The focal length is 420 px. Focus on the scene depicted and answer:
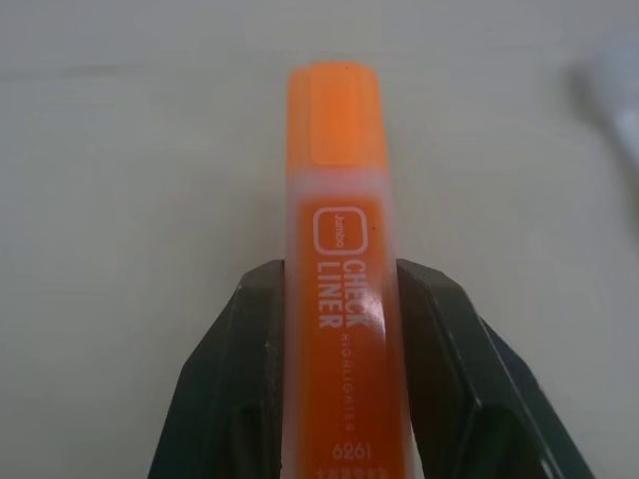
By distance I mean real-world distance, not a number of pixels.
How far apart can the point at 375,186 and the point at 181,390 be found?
0.057m

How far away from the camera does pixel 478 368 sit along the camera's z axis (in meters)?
0.060

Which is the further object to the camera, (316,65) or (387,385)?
(316,65)

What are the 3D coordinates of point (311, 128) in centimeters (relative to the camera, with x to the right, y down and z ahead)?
(-0.2, -2.6, 9.8)

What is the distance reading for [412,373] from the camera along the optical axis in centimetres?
7.6

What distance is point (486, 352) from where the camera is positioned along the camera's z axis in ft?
0.206

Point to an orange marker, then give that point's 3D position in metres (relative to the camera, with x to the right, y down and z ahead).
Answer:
(340, 227), at (0.004, -0.003, 0.087)

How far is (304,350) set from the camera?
0.078 meters

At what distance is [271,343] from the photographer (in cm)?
6.5

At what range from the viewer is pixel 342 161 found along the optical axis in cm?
9.4

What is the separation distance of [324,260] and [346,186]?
1.8cm

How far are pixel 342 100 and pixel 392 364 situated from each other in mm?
61

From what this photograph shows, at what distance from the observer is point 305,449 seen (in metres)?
0.074

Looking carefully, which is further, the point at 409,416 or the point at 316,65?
the point at 316,65

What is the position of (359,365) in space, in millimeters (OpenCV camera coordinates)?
(7, 23, 76)

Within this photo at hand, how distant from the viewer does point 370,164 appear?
0.095 metres

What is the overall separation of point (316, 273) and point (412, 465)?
39mm
